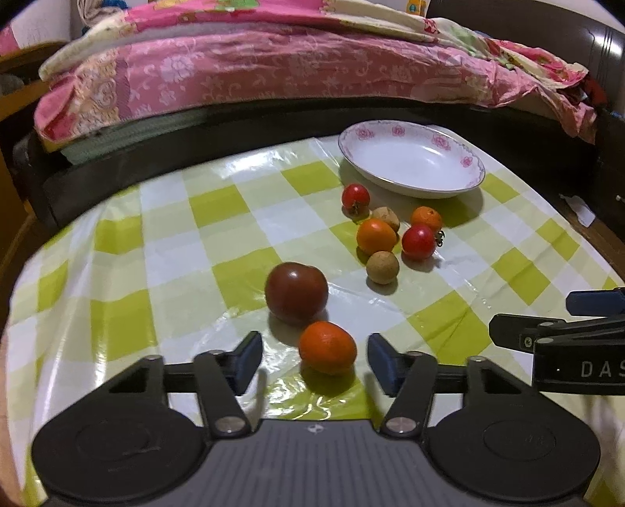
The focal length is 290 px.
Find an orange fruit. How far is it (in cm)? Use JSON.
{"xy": [326, 347], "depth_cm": 15.7}
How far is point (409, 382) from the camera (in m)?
0.080
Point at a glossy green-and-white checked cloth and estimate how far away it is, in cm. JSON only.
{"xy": [163, 270], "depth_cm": 22.5}
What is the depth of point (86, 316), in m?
0.172
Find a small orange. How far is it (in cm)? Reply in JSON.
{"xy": [424, 215], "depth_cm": 25.2}
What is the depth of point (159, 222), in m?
0.267
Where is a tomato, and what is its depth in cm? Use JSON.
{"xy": [417, 241], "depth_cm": 23.2}
